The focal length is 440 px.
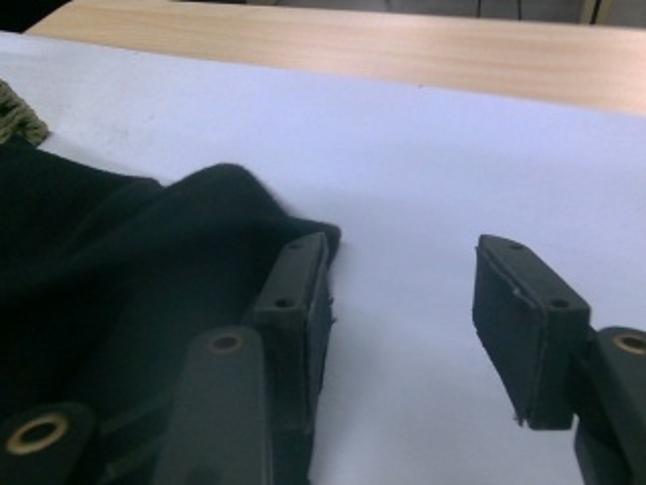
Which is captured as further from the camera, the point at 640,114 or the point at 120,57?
the point at 120,57

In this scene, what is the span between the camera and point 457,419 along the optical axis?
0.125 m

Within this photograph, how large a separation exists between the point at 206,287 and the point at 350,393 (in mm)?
61

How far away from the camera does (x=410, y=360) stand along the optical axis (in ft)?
0.455

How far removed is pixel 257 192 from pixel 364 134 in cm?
6.1

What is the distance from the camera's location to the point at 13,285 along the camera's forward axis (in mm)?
160

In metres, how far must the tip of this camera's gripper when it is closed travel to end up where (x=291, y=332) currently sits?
0.046

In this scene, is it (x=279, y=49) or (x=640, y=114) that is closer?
(x=640, y=114)

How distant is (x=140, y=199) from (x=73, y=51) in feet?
0.688

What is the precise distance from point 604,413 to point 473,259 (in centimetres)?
9.9

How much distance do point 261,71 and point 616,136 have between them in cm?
18.6

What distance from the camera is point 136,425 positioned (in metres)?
0.062

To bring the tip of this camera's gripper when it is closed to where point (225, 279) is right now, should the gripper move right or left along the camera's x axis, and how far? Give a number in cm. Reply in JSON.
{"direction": "left", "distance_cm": 5.3}

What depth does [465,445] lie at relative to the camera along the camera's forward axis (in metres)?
0.121

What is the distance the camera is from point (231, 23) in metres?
0.344

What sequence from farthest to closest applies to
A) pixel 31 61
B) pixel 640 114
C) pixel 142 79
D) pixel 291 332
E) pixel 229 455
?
pixel 31 61
pixel 142 79
pixel 640 114
pixel 291 332
pixel 229 455

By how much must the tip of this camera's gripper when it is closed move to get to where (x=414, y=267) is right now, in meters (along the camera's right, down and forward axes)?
(0.014, 0.003, 0.046)

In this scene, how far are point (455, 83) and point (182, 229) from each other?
6.78 inches

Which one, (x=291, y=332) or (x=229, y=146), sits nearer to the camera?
(x=291, y=332)

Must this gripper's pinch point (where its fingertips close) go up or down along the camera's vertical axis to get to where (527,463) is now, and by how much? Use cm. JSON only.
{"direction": "down", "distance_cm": 5.4}

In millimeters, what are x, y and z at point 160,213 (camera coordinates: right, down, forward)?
(-61, -11, 172)

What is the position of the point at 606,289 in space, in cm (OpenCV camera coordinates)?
(9.3, 1.6, 13.5)

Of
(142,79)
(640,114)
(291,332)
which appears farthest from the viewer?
(142,79)

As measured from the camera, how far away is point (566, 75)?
227 millimetres

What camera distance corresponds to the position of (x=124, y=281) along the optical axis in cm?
16.0

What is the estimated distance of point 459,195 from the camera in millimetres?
172

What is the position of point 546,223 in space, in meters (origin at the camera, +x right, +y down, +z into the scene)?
(0.082, -0.007, 0.154)
